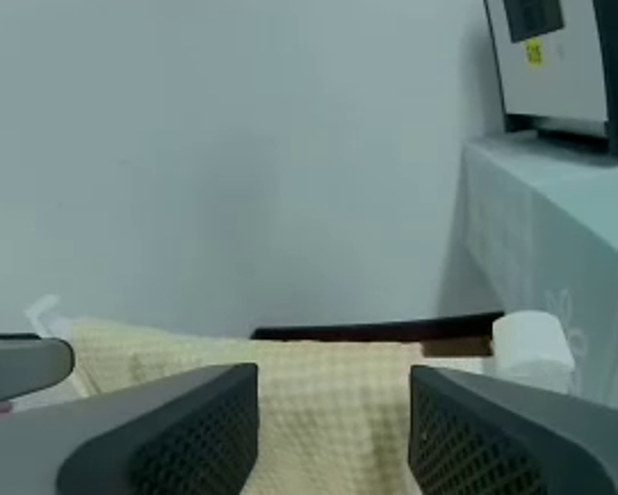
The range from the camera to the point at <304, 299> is 139.0 cm.
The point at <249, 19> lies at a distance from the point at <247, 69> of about 17.4 cm.
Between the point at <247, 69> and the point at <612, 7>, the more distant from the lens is the point at <247, 69>.
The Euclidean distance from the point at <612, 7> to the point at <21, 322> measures 123.3 cm.
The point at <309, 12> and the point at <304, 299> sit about 105.9 cm from each other.
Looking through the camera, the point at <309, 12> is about 94.7 cm away.
